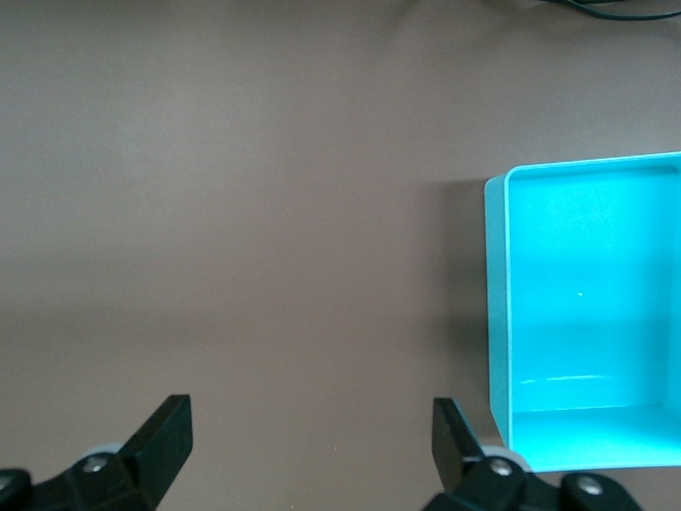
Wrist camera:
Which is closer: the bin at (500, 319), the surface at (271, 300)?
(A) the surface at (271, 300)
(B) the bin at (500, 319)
B
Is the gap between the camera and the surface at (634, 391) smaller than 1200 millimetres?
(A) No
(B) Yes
B
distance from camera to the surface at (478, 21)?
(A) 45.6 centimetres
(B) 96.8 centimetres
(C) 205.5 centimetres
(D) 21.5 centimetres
A
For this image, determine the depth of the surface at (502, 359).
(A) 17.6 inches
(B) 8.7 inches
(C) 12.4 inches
A
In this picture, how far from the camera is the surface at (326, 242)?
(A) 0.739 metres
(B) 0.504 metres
B
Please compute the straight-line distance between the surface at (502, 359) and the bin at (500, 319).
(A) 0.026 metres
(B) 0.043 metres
B
